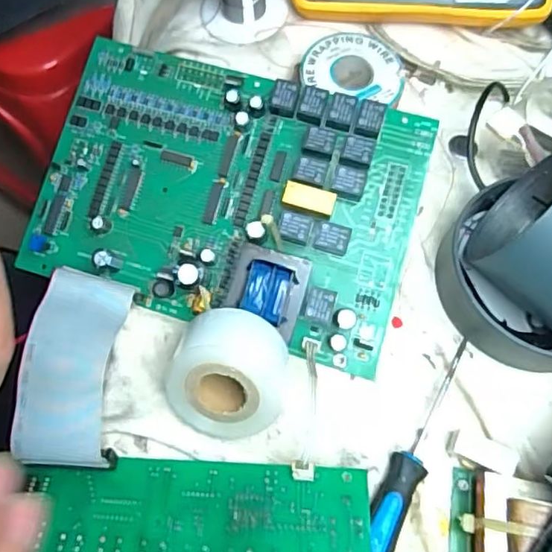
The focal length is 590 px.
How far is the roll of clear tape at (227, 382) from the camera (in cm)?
30.7
